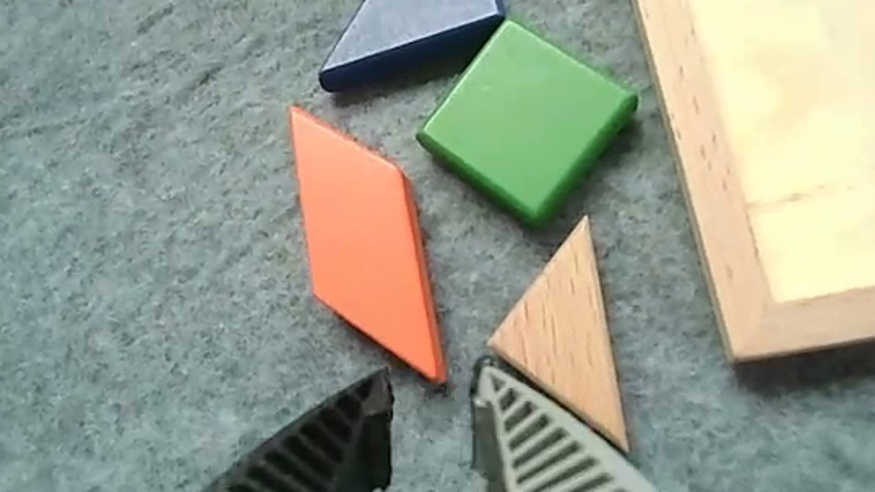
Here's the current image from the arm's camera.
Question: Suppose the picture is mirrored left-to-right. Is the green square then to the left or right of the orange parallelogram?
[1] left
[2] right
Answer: 1

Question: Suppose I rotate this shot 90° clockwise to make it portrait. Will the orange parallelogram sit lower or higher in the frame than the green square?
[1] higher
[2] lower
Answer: 1

